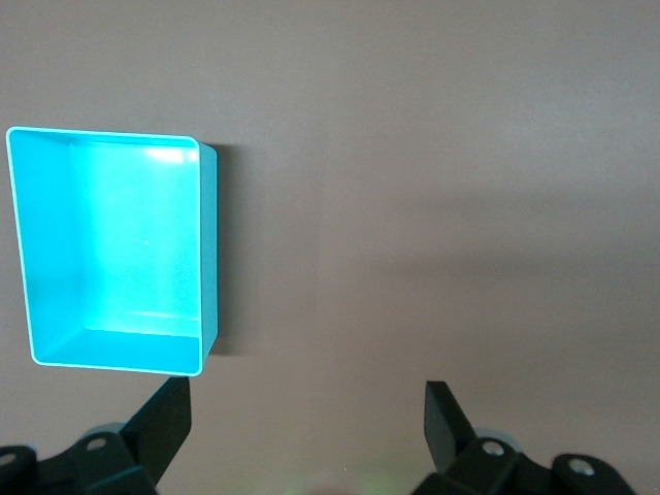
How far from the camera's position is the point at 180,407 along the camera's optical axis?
145 millimetres

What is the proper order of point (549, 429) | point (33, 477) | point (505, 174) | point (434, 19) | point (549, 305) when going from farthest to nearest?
point (549, 429) > point (549, 305) > point (505, 174) > point (434, 19) > point (33, 477)

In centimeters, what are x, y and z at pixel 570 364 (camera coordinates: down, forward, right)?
(18.3, 64.4, 38.6)

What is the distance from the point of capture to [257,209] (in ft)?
1.98

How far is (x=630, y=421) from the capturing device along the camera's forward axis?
26.10 inches

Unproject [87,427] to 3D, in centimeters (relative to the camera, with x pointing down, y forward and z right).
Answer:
(30.5, 68.9, -42.8)

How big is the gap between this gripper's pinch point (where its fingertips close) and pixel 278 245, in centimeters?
46.2

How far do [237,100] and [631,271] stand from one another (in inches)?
25.47

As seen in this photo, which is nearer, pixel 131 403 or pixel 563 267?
pixel 563 267

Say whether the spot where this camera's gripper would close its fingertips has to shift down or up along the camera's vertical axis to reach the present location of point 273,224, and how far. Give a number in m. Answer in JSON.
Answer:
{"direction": "up", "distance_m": 0.104}

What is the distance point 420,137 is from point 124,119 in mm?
432

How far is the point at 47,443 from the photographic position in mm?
697

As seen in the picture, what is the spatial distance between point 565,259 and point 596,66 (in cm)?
27.5

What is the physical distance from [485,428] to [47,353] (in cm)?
68.8

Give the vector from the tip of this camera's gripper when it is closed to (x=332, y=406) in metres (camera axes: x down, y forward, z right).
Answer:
(0.198, 0.505, 0.009)

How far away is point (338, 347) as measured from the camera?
64.7 cm

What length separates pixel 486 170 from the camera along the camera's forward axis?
0.58 m

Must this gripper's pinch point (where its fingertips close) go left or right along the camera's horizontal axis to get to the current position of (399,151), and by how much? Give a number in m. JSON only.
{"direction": "right", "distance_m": 0.107}

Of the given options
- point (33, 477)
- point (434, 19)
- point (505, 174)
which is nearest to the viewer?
point (33, 477)

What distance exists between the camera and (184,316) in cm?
64.1

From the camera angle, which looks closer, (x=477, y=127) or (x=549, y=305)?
(x=477, y=127)

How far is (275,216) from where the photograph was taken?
60.5 cm

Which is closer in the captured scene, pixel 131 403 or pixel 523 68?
pixel 523 68

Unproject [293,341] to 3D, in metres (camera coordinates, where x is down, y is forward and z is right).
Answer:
(0.145, 0.647, -0.064)

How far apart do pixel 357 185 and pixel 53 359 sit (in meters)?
0.50

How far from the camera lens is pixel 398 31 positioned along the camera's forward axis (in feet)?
1.79

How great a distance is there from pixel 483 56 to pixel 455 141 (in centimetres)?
12.0
